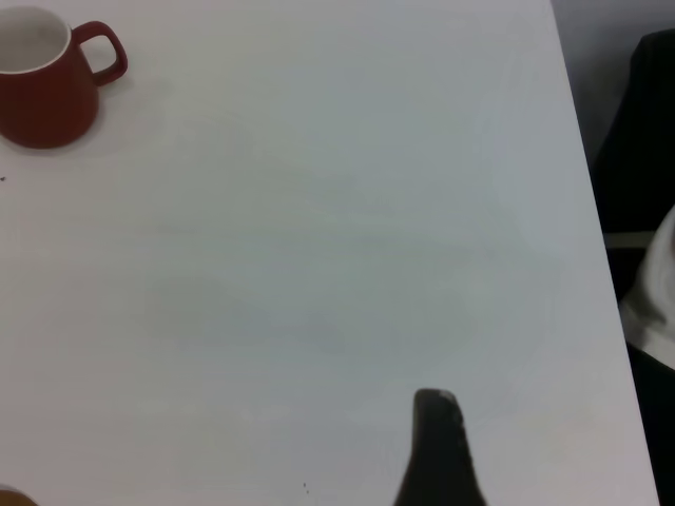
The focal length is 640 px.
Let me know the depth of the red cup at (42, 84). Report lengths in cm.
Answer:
49.4cm
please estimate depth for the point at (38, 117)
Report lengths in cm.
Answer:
52.0cm
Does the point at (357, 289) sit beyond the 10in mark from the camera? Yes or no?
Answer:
Yes
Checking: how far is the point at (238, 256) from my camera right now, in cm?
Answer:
52.6cm
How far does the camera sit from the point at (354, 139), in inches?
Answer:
23.6in
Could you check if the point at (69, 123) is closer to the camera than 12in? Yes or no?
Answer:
No
